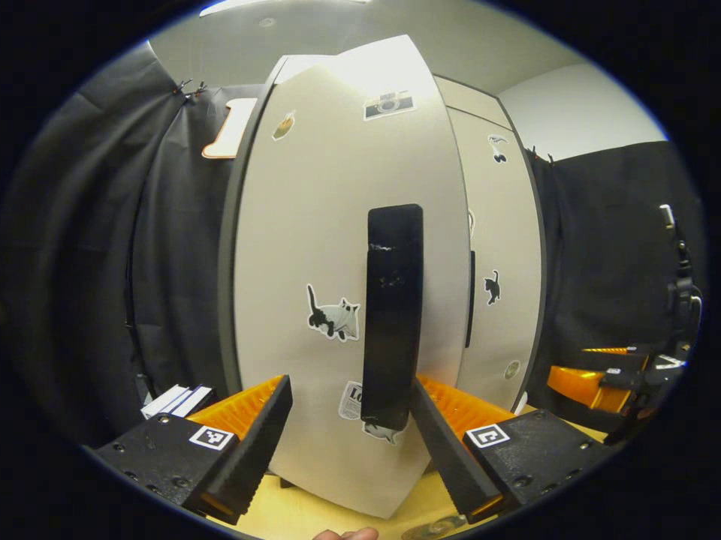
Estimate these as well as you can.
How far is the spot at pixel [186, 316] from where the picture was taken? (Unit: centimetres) About 52.1 cm.
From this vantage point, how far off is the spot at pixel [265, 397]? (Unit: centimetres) Maybe 11.3 cm.
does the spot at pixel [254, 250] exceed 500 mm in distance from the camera no
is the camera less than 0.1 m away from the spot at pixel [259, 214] no
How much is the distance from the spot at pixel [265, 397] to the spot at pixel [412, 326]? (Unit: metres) The distance is about 0.099 m.
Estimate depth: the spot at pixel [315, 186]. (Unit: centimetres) 19.5 cm from the camera.
